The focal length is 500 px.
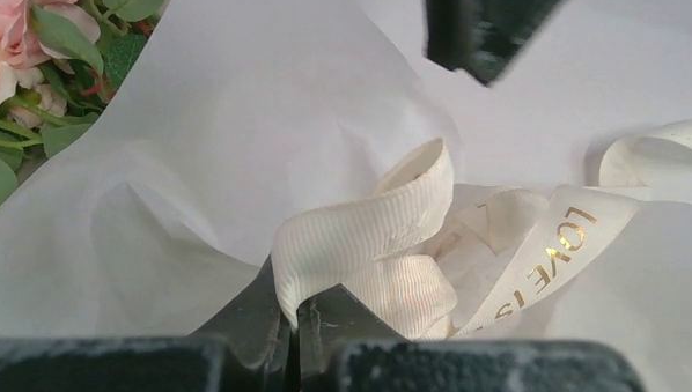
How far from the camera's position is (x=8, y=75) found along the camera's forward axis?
239 mm

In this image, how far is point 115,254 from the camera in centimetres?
20.2

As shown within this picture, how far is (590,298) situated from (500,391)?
0.259 m

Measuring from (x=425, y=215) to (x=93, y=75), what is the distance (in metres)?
0.227

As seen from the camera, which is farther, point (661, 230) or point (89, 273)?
point (661, 230)

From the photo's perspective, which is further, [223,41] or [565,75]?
[565,75]

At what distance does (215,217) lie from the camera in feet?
0.638

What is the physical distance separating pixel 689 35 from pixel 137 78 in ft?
1.136

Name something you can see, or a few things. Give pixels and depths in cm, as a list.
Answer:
- cream ribbon (372, 224): 9.8 cm
- white paper (250, 109): 20.2 cm

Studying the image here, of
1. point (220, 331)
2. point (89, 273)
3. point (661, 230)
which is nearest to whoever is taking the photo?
point (220, 331)

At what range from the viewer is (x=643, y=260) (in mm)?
272

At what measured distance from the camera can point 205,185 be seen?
20.1cm

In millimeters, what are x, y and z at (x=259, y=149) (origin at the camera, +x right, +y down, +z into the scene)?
(-35, -19, 197)

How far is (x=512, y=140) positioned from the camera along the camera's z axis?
303mm

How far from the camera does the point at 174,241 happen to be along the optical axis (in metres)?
0.194

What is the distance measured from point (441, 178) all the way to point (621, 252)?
0.715 feet

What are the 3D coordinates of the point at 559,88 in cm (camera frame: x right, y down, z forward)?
(13.3, -6.8, 32.2)

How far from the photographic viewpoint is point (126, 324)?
0.689 ft
